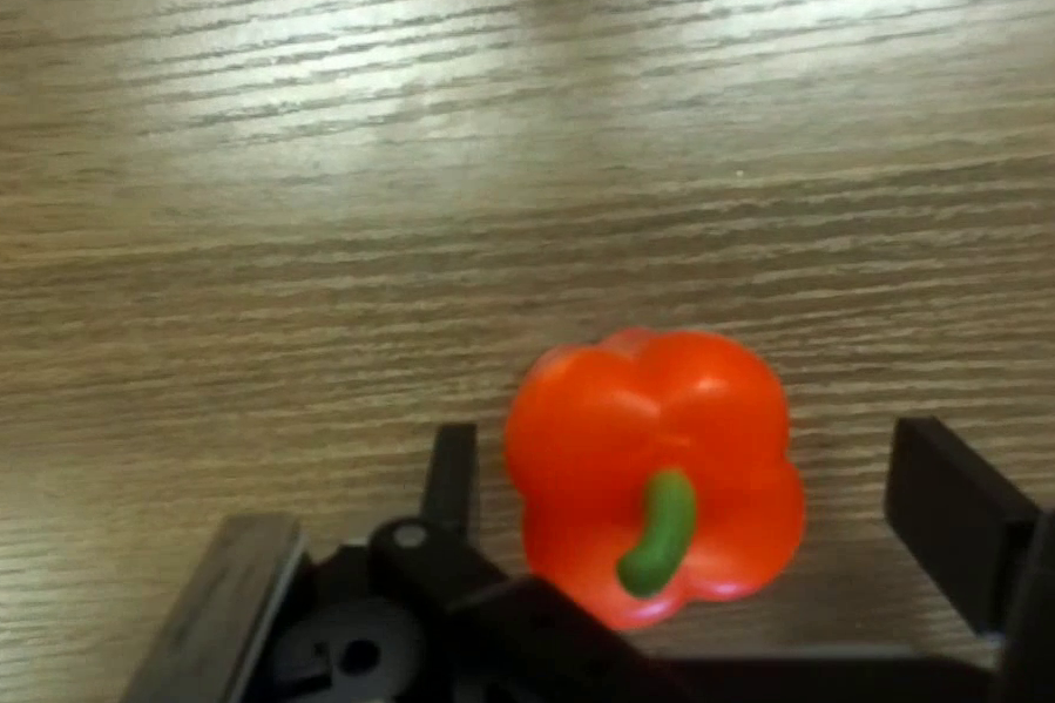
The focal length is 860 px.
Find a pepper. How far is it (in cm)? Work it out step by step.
Pixel: (654, 474)
Edges: (525, 502), (788, 445)
Size in pixels = sqrt((788 - 525)^2 + (502 - 445)^2) = 269 px
True size ≈ 4.7 cm
Depth = focal length * true size / size in pixels = 860 * 4.7 / 269 = 15.0 cm
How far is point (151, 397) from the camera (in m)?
0.19
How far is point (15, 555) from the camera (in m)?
0.20
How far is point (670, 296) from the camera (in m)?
0.19
